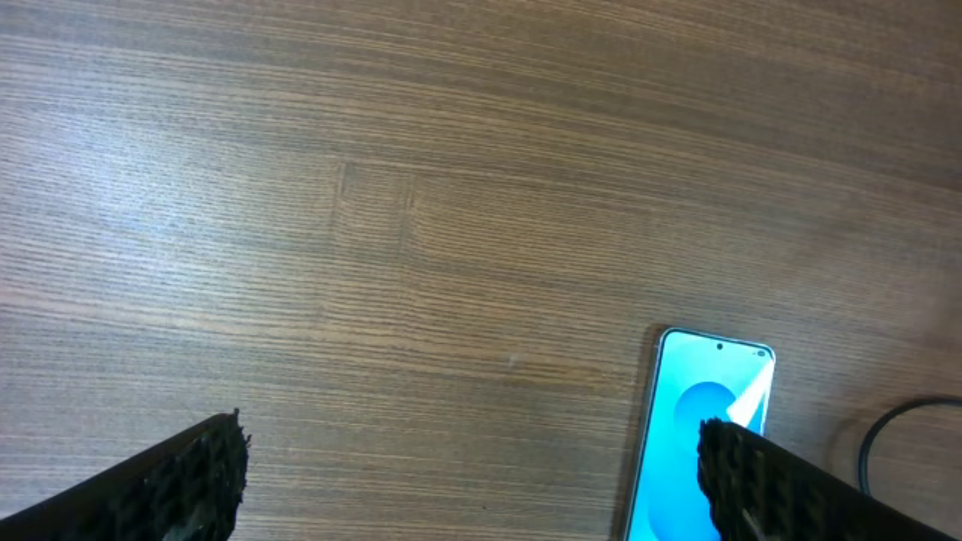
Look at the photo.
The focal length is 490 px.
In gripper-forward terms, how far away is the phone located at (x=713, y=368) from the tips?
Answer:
About 15.3 cm.
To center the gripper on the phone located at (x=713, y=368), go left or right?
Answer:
Right.
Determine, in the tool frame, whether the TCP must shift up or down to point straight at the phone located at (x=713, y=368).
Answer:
Down.
